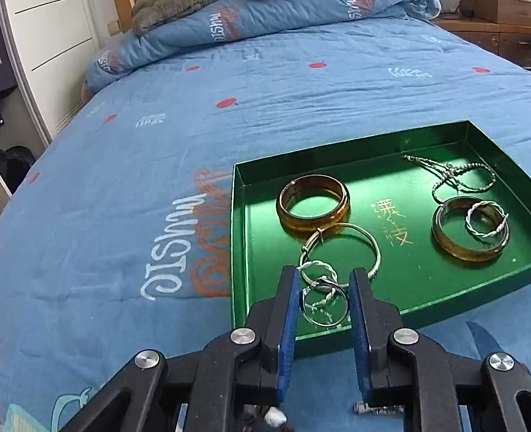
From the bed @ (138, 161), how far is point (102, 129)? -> 31.8 cm
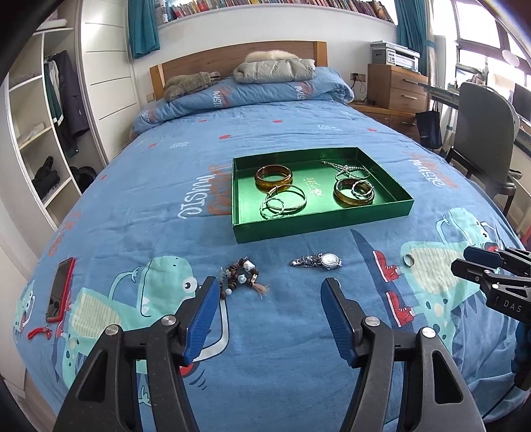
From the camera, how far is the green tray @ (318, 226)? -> 28.7 cm
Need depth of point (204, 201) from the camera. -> 36.8 cm
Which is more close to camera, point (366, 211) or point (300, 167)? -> Point (366, 211)
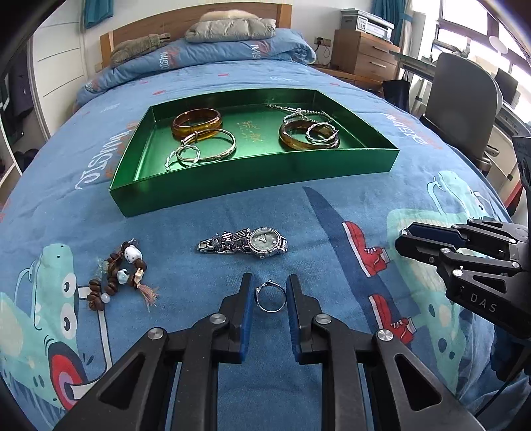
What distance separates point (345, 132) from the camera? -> 26.9 cm
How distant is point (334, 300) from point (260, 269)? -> 5.4 cm
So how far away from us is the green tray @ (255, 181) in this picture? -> 17.2 cm
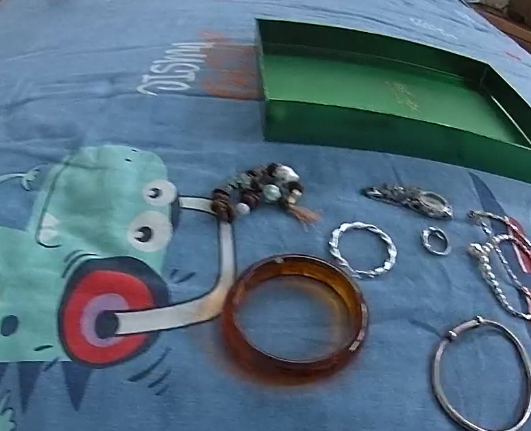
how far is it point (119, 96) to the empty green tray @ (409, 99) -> 27.6 cm
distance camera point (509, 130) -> 40.5 cm
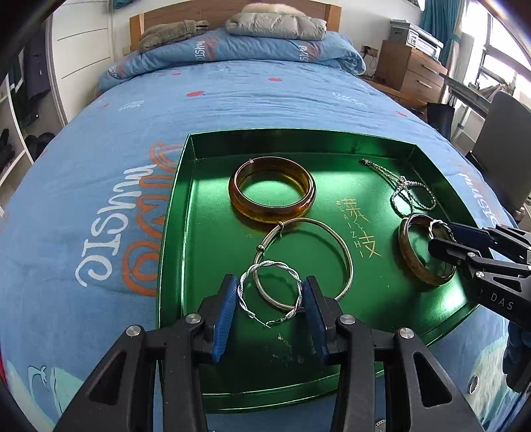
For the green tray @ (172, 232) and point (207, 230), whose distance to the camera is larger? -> Point (207, 230)
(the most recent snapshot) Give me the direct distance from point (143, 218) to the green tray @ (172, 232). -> 6.1 cm
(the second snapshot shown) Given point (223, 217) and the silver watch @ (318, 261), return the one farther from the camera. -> Point (223, 217)
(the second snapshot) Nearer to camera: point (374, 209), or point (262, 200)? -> Point (374, 209)
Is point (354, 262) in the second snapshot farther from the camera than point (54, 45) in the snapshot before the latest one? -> No
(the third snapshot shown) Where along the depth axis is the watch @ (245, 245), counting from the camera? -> 14.2 cm
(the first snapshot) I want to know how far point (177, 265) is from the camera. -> 31.1 cm
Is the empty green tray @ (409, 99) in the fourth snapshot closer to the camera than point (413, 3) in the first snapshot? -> Yes
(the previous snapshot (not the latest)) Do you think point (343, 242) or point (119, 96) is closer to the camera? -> Point (343, 242)
